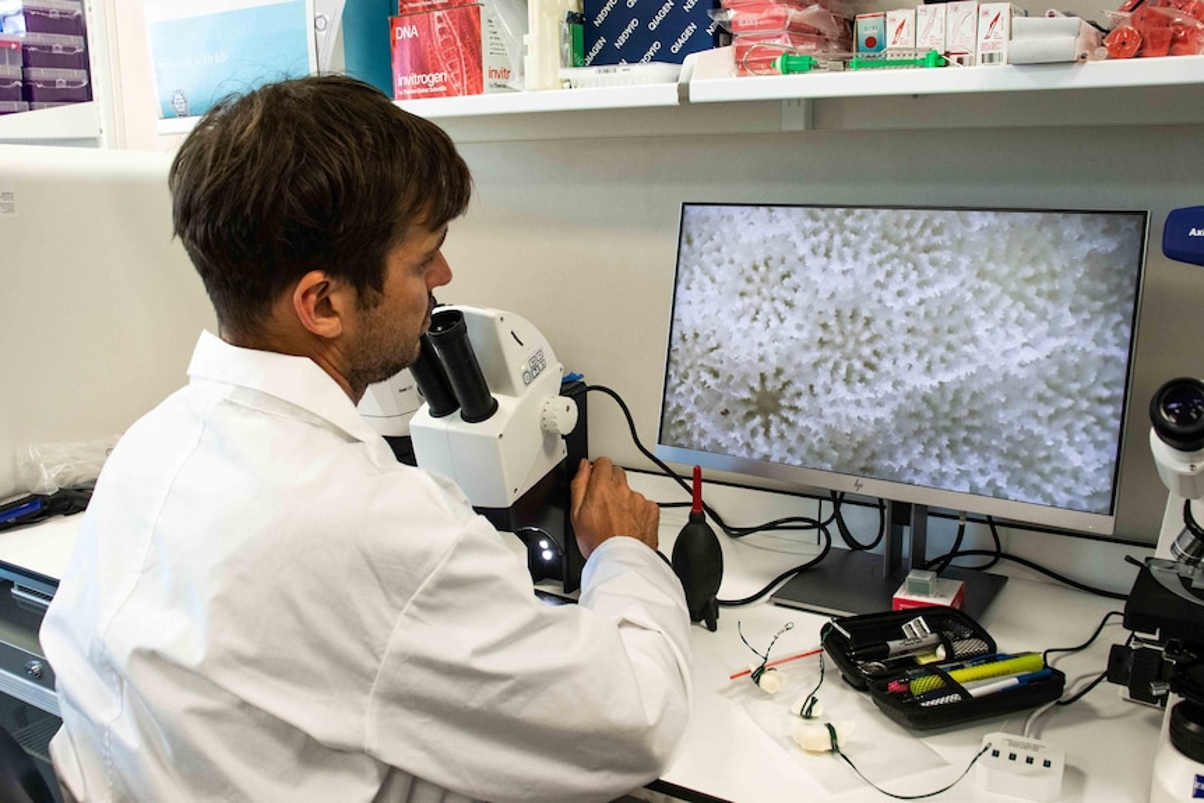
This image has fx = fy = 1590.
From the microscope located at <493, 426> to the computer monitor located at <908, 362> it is 0.43 m.
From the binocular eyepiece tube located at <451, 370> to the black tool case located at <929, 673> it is 0.56 m.
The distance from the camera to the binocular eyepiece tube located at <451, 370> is 1.61 m.
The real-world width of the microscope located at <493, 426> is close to 0.19 m.
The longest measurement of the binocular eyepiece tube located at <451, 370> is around 0.12 m.
